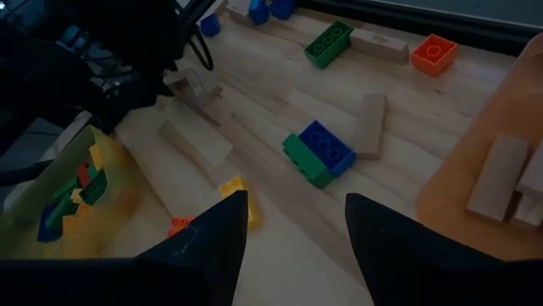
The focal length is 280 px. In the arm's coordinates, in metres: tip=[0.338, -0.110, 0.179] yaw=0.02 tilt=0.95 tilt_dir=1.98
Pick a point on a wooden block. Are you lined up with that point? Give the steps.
Wooden block: at (504, 162)
Where the gripper would land, going straight down: (382, 259)
Error right in the picture ≈ 0.112 m
Error up in the picture ≈ 0.068 m
Picture right, in the arm's axes = (cos(yaw), sin(yaw)) = (cos(0.02), sin(0.02)) = (1.000, 0.020)
Picture up, in the arm's axes = (-sin(yaw), cos(yaw)) = (-0.020, 1.000)
Move = error right * picture right + error up * picture up = 0.112 * (1.000, 0.020) + 0.068 * (-0.020, 1.000) = (0.111, 0.070) m
Goal = tip + move = (0.338, -0.110) + (0.111, 0.070) = (0.449, -0.040) m
Length of the move = sqrt(0.111^2 + 0.070^2) = 0.131 m
Lined up (within 0.02 m)? 0.131 >= 0.02, so no
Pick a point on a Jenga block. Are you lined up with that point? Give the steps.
Jenga block: at (366, 141)
Where the gripper would land, going straight down: (382, 259)
Error right in the picture ≈ 0.006 m, after correcting for the viewing angle (in raw pixels, the point is left of the landing spot)
Error up in the picture ≈ 0.118 m
Picture right, in the arm's axes = (cos(yaw), sin(yaw)) = (cos(0.02), sin(0.02)) = (1.000, 0.020)
Picture up, in the arm's axes = (-sin(yaw), cos(yaw)) = (-0.020, 1.000)
Move = error right * picture right + error up * picture up = 0.006 * (1.000, 0.020) + 0.118 * (-0.020, 1.000) = (0.004, 0.118) m
Goal = tip + move = (0.338, -0.110) + (0.004, 0.118) = (0.342, 0.008) m
Length of the move = sqrt(0.004^2 + 0.118^2) = 0.118 m
Lined up (within 0.02 m)? 0.118 >= 0.02, so no
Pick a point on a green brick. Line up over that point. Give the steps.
Green brick: at (333, 42)
Where the gripper would land, going straight down: (382, 259)
Error right in the picture ≈ -0.011 m
Error up in the picture ≈ 0.275 m
Picture right, in the arm's axes = (cos(yaw), sin(yaw)) = (cos(0.02), sin(0.02)) = (1.000, 0.020)
Picture up, in the arm's axes = (-sin(yaw), cos(yaw)) = (-0.020, 1.000)
Move = error right * picture right + error up * picture up = -0.011 * (1.000, 0.020) + 0.275 * (-0.020, 1.000) = (-0.017, 0.275) m
Goal = tip + move = (0.338, -0.110) + (-0.017, 0.275) = (0.321, 0.165) m
Length of the move = sqrt((-0.017)^2 + 0.275^2) = 0.276 m
Lined up before moving (within 0.02 m)? 0.276 >= 0.02, so no
